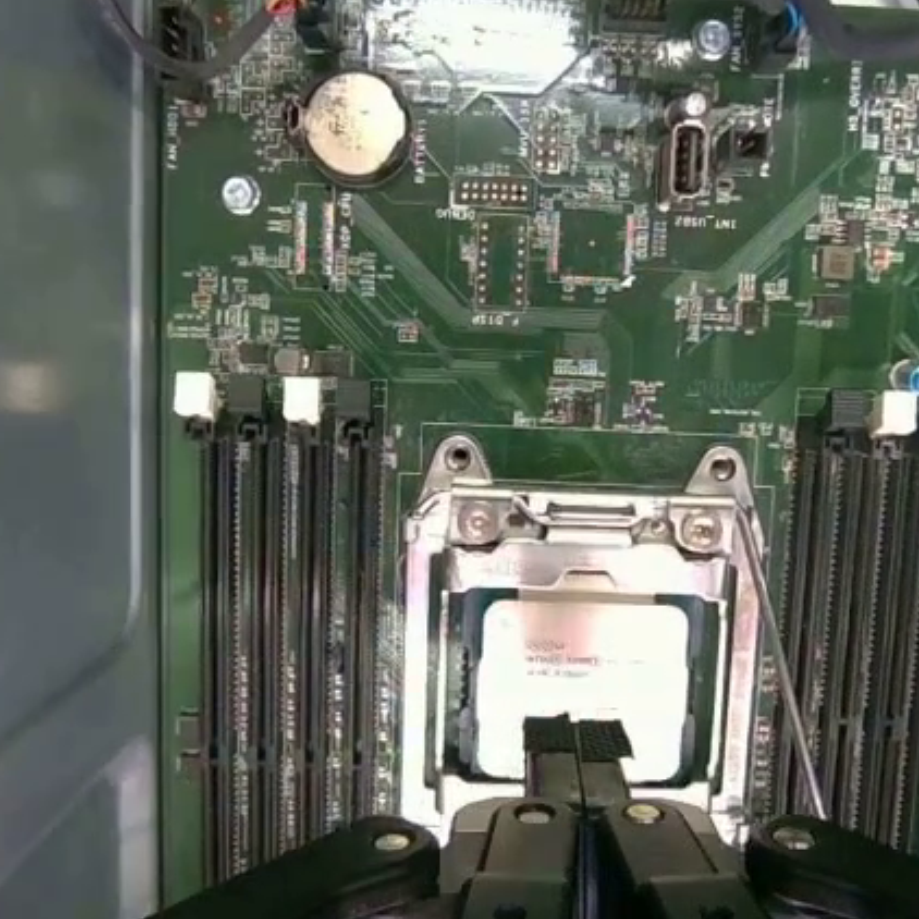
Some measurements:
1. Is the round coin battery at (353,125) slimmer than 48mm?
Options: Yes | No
Yes
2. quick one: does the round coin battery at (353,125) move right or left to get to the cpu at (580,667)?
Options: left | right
right
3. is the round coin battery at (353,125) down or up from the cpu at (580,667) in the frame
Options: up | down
up
